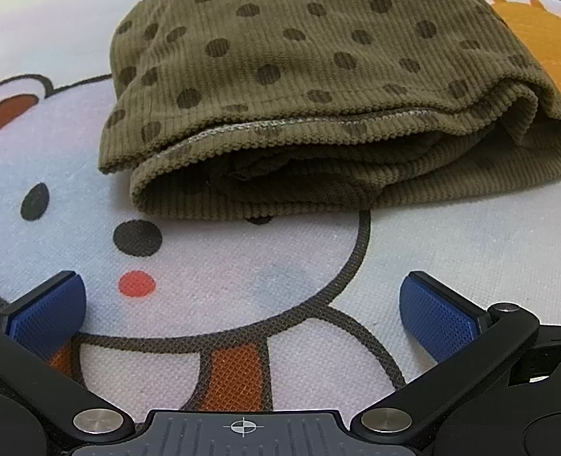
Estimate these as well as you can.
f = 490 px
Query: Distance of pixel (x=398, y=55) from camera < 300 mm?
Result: Yes.
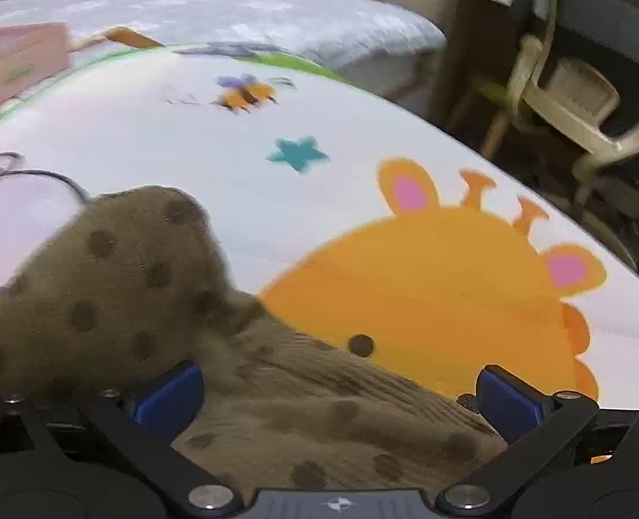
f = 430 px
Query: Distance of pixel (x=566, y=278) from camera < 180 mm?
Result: No.
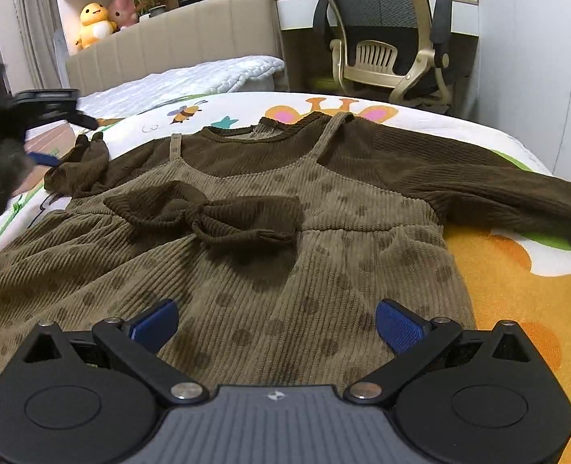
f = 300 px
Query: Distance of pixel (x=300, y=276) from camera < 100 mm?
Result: No.
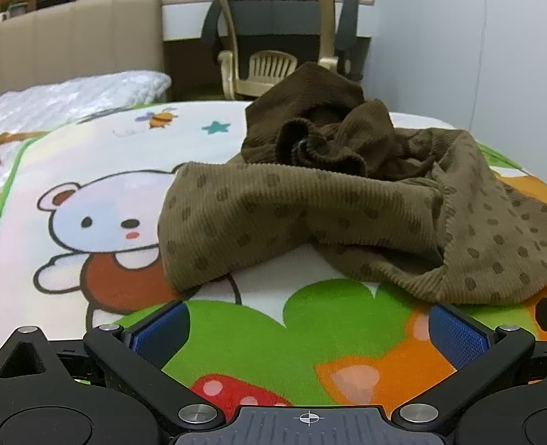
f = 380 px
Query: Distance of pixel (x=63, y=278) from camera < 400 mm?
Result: Yes.
